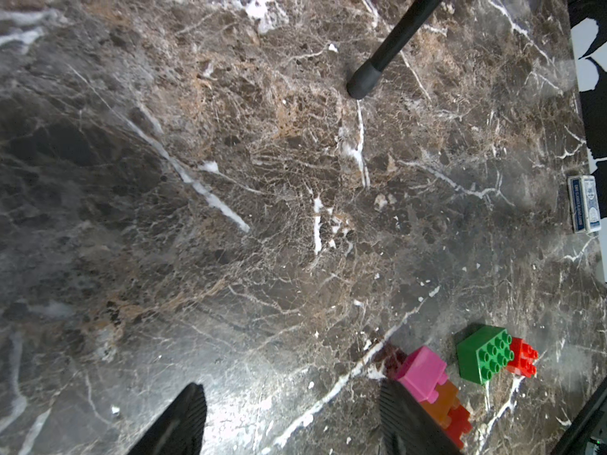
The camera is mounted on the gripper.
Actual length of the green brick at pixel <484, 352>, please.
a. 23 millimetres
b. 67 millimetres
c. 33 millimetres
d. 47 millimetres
b. 67 millimetres
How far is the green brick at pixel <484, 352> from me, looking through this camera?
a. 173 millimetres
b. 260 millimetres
b. 260 millimetres
